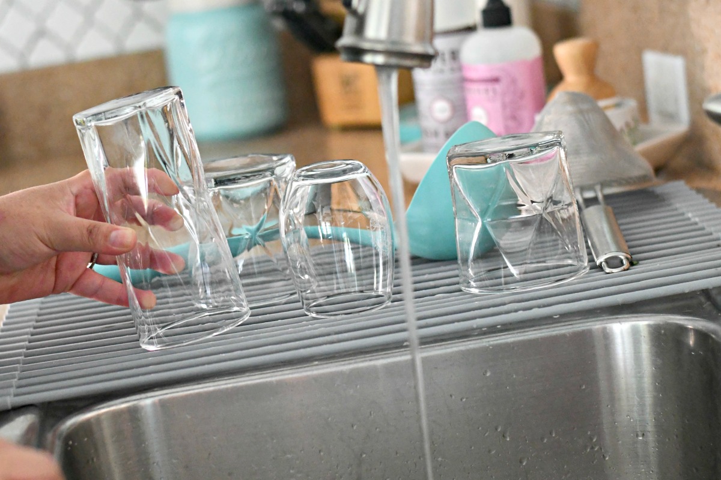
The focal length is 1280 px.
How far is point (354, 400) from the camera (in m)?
0.751
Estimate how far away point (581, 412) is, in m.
0.753
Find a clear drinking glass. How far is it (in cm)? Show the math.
Position in the image: (161, 216)
Edges: (125, 98), (200, 338)
Apparent size = sqrt((200 - 125)^2 + (338 - 98)^2) = 251 px
True size ≈ 15.1 cm
Depth = focal length * true size / apparent size = 1280 * 15.1 / 251 = 77.0 cm
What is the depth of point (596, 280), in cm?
77.1
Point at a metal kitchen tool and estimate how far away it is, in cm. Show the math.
Position in the image: (597, 170)
Edges: (572, 91), (624, 270)
Apparent size = sqrt((624 - 572)^2 + (270 - 91)^2) = 186 px
True size ≈ 12.9 cm
Depth = focal length * true size / apparent size = 1280 * 12.9 / 186 = 88.8 cm
